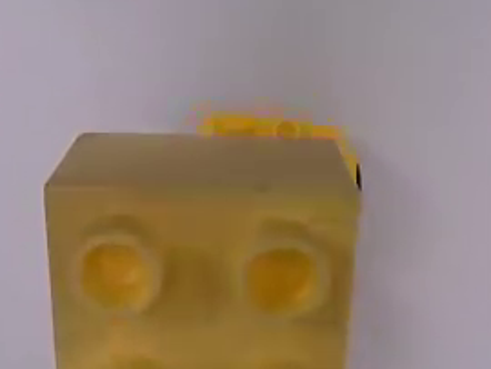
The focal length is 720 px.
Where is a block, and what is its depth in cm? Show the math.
Location: (202, 249)
Edge pixels: (54, 306), (350, 313)
Span in pixels = √((350 − 54)² + (313 − 306)²) = 296 px
Real span ≈ 3.1 cm
Depth = focal length × real span ÷ span in pixels = 720 × 3.1 ÷ 296 = 7.5 cm
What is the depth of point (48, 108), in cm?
26.5
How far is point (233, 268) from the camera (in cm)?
7.3
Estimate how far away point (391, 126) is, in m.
0.261
